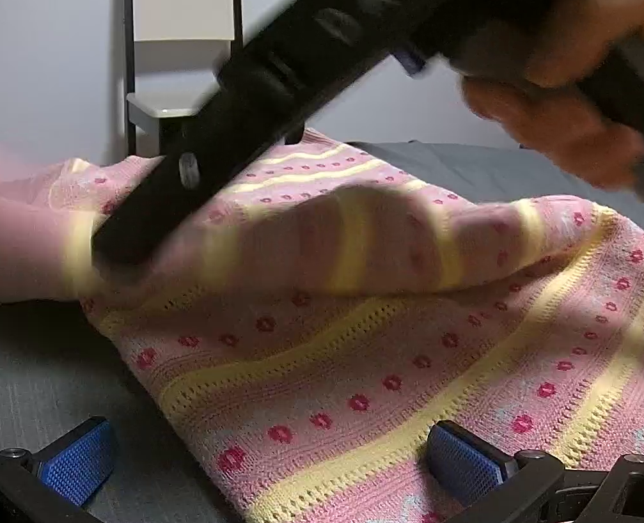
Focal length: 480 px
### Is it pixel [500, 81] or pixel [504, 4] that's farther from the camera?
Pixel [500, 81].

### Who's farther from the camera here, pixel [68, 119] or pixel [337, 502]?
Pixel [68, 119].

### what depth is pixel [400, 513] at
12.4 centimetres.

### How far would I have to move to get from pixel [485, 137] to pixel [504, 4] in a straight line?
248.1 centimetres.

